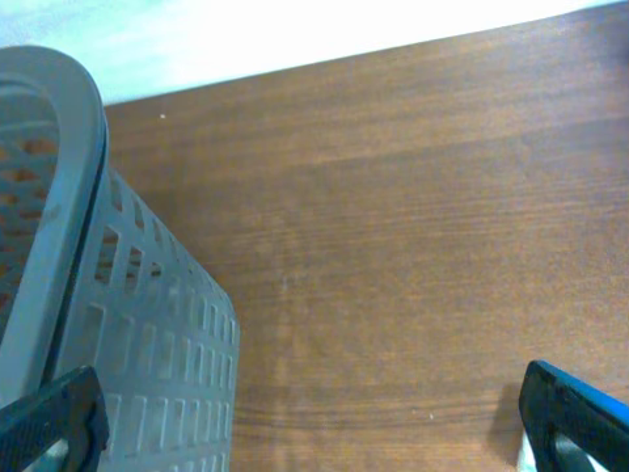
Which one is closer to the lens, point (x=55, y=395) or point (x=313, y=420), in this image?
a) point (x=55, y=395) b) point (x=313, y=420)
-> a
Distance between point (x=55, y=395) and point (x=368, y=41) please
a) 194 cm b) 52 cm c) 101 cm d) 372 cm
-> b
Kindly provide the distance between point (x=568, y=49) and point (x=391, y=261).
a) 3 cm b) 15 cm c) 31 cm d) 7 cm
-> c
Depth reading at point (x=380, y=207)?
a) 21 cm b) 44 cm
-> b
How far are point (x=338, y=342) and point (x=380, y=207) from each other?
a) 14 cm b) 3 cm c) 5 cm d) 8 cm
-> a
What depth does the camera see point (x=338, y=342) at?
a) 87 cm b) 18 cm c) 39 cm d) 8 cm
-> c
